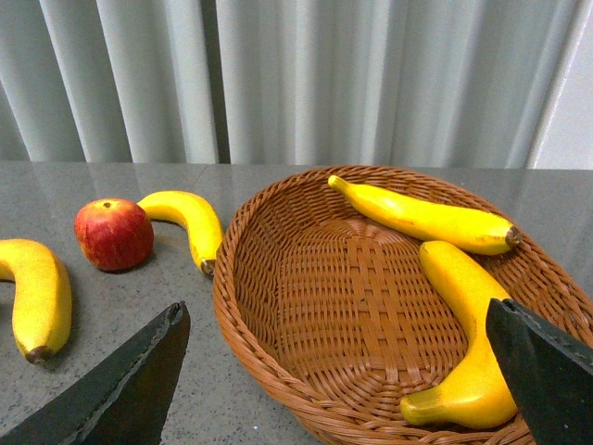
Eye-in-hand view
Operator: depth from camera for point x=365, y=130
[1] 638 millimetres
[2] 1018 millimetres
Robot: [1]
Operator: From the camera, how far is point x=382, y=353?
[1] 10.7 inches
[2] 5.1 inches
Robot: [1]
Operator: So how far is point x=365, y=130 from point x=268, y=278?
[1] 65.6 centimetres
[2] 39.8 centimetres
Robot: [2]
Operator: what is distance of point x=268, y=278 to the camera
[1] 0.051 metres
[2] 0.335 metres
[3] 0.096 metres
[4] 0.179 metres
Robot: [2]
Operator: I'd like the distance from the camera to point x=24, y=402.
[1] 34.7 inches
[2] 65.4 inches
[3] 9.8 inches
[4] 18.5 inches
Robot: [3]
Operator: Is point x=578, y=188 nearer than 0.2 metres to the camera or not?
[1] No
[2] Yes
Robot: [1]
